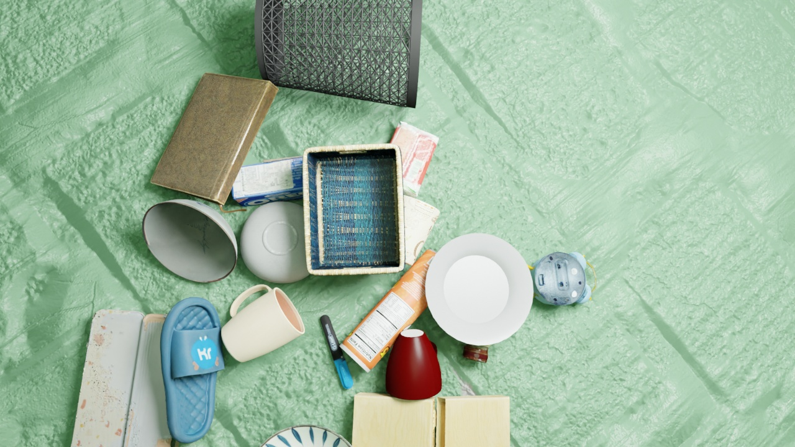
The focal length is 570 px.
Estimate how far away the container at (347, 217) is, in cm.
85.0
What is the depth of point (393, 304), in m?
0.877
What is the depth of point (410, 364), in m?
0.841
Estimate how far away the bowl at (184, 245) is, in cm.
87.5
